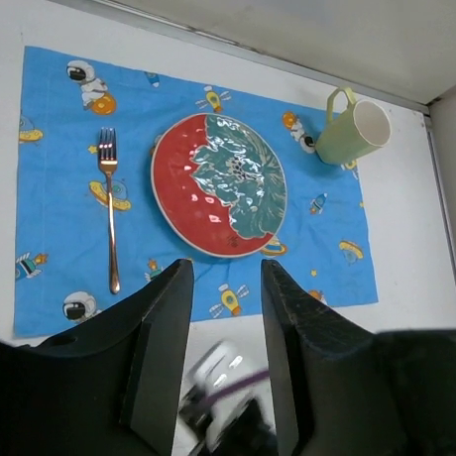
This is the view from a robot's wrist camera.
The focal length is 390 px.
How far from the camera would you say the plate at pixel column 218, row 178 is? Answer: 570 mm.
distance left right from fingers to the fork? Answer: Left by 164 mm.
left/right distance from the fingertips to the plate Answer: Left by 24 mm.
Distance the end effector must still advance to draw level with the fork? Answer: 308 mm.
